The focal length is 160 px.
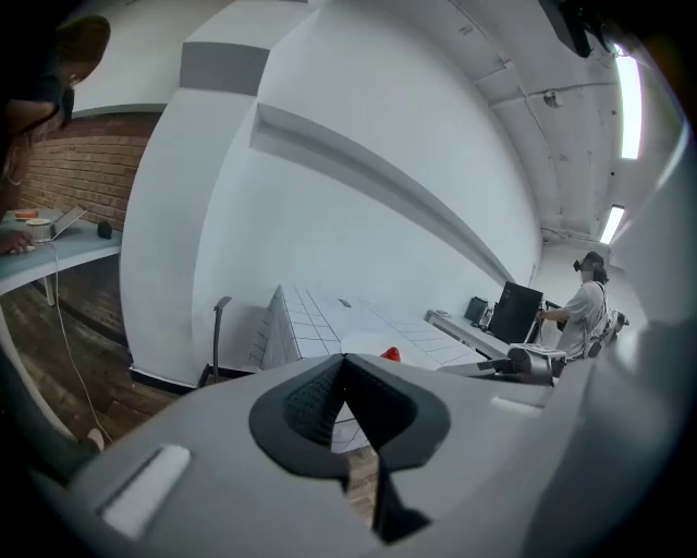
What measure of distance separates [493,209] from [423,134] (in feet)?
3.187

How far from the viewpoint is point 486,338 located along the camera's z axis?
896 mm

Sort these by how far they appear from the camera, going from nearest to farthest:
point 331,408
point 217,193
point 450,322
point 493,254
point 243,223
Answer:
1. point 331,408
2. point 217,193
3. point 243,223
4. point 450,322
5. point 493,254

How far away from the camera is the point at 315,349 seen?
0.318 meters

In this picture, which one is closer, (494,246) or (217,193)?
(217,193)

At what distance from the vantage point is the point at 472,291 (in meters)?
1.361

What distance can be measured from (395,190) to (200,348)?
1259mm

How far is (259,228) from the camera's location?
616 millimetres

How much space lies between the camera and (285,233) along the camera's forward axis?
0.662m

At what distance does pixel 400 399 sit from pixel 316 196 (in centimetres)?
74.4

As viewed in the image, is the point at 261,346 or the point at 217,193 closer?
the point at 217,193

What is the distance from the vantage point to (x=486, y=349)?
79.0 centimetres

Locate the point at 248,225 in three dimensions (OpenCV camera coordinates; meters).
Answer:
(-0.401, -0.211, 0.596)

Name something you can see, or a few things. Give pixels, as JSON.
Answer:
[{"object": "pale counter", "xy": [54, 262]}]

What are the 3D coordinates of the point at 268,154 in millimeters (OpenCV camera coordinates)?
(-323, -503, 544)

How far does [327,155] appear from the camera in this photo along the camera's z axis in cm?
63.0

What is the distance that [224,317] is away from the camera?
643 millimetres

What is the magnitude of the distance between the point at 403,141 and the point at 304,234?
2.111ft
